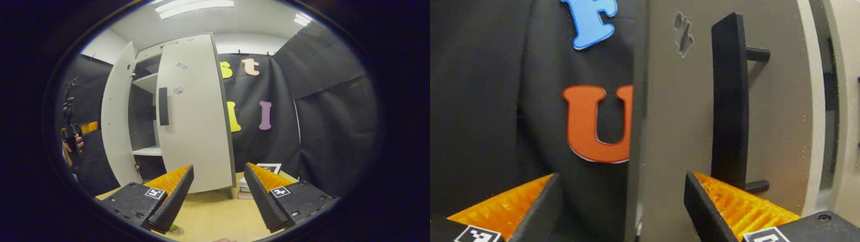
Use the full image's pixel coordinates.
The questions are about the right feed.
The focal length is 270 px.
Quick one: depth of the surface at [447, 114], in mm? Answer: The surface at [447, 114] sits about 533 mm away.
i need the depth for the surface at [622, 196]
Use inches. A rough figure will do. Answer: Roughly 34 in.
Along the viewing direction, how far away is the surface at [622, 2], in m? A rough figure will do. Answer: It's 0.84 m away.
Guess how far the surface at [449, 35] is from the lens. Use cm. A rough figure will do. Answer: Depth: 50 cm.
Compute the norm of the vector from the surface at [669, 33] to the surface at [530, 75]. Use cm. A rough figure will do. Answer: The distance is about 69 cm.
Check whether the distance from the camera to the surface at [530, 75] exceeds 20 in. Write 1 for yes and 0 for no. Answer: 1
